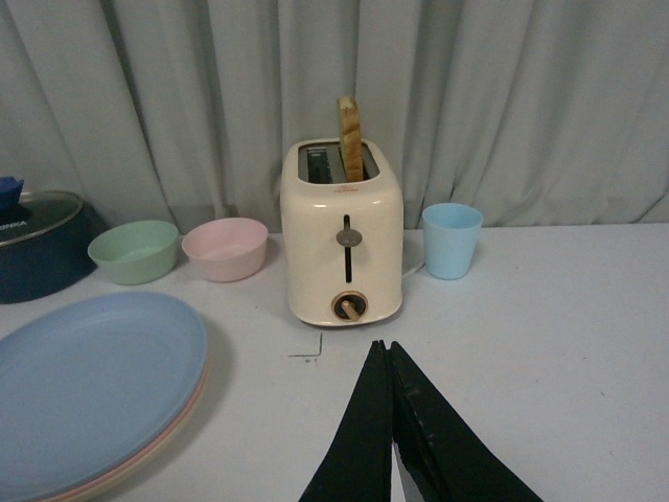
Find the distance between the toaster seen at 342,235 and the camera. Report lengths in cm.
The camera is 39.0cm from the toaster seen at 342,235.
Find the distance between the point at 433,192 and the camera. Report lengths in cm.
The camera is 62.7cm from the point at 433,192.
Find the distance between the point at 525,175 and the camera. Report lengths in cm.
The camera is 61.9cm from the point at 525,175.
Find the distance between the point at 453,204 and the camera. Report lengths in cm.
The camera is 57.0cm from the point at 453,204.
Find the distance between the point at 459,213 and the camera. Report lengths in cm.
The camera is 56.9cm from the point at 459,213.
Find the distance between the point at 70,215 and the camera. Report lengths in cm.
The camera is 56.2cm from the point at 70,215.
